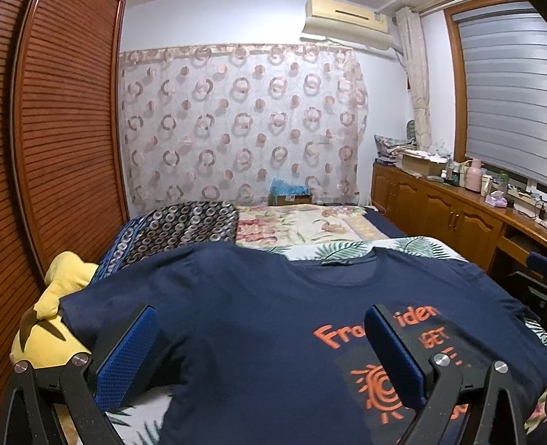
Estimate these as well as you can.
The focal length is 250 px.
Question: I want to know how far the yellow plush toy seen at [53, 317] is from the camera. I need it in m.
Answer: The z-distance from the camera to the yellow plush toy seen at [53, 317] is 0.344m.

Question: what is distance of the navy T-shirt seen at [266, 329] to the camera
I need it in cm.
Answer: From the lens, the navy T-shirt seen at [266, 329] is about 27.5cm away.

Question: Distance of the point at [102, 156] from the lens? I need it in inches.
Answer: The point at [102, 156] appears at a camera distance of 37.5in.

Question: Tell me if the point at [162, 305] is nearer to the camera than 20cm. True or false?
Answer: False

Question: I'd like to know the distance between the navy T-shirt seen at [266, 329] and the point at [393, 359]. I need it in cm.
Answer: The straight-line distance between the navy T-shirt seen at [266, 329] and the point at [393, 359] is 22.2cm.

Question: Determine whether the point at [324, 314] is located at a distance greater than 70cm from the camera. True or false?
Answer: False

